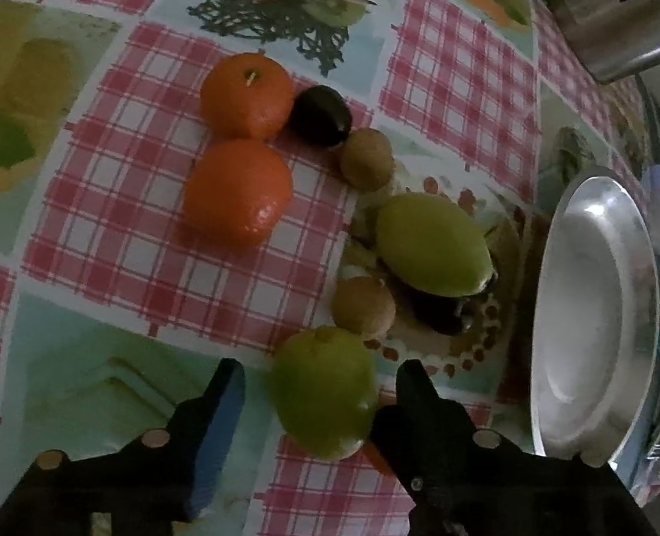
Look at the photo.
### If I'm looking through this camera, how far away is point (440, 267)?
about 13.7 centimetres

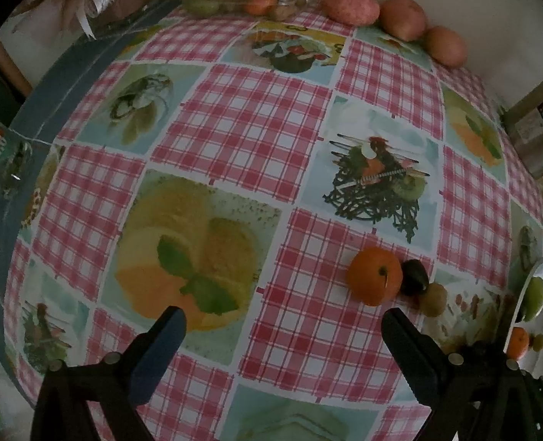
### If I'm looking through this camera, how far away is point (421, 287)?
about 13.2 centimetres

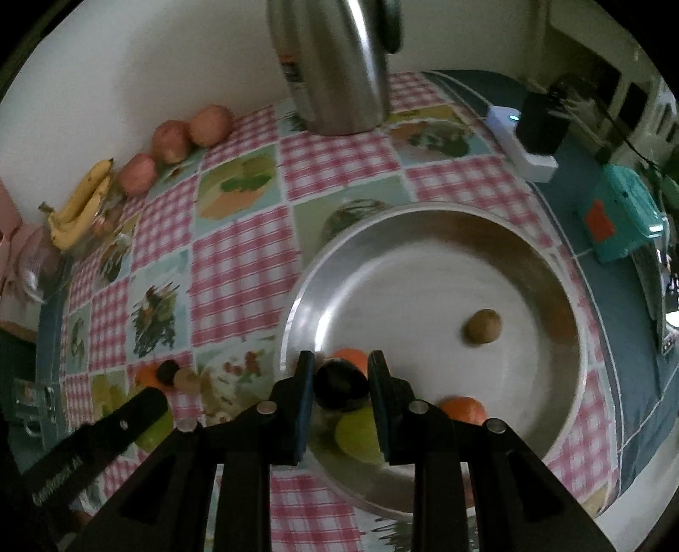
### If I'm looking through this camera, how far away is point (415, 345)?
about 18.7 centimetres

